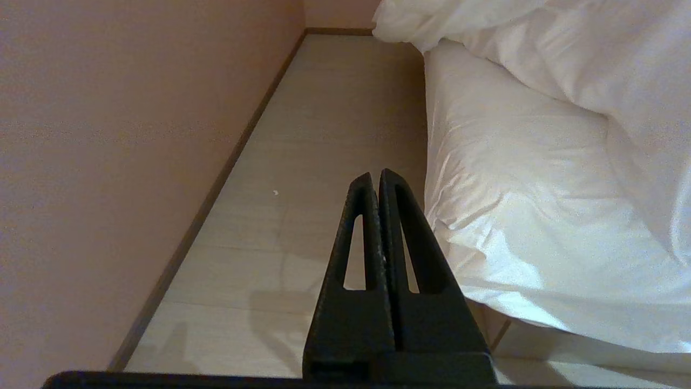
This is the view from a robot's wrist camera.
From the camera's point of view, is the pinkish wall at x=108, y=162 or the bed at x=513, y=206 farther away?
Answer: the pinkish wall
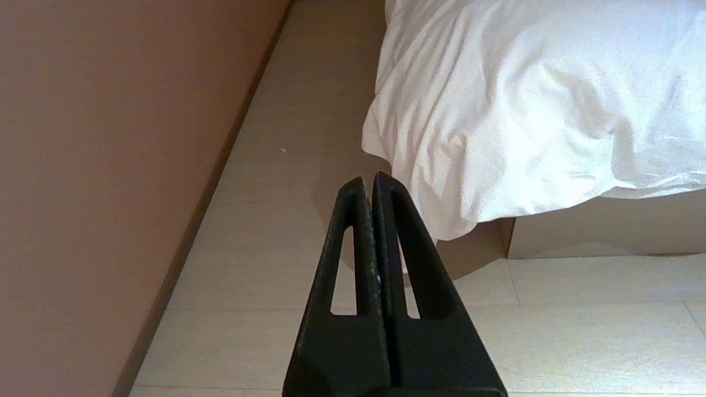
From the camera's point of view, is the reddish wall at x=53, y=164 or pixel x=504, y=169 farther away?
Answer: the reddish wall at x=53, y=164
